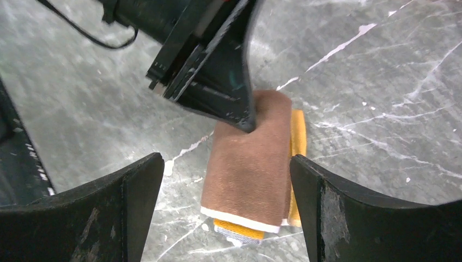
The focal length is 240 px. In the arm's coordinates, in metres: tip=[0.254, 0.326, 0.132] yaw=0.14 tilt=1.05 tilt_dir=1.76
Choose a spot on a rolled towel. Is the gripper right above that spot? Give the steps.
Rolled towel: pixel (248, 164)
Spot straight below the gripper: (235, 163)
Gap right in the image ≈ 0.011 m
Gap up in the image ≈ -0.001 m
Image right, in the arm's axes = (cos(yaw), sin(yaw)) = (cos(0.14), sin(0.14)) = (0.990, 0.140)
Image up, in the arm's axes = (-sin(yaw), cos(yaw)) = (-0.140, 0.990)
Move = gap right · image right + gap up · image up = 0.011 · (0.990, 0.140) + (-0.001) · (-0.140, 0.990) = (0.011, 0.001) m
Goal = tip + move = (0.254, 0.326) + (0.011, 0.001) = (0.265, 0.327) m
Distance to move = √(0.011² + 0.001²) = 0.011 m
Lined up (within 0.02 m)? 0.011 < 0.02, so yes
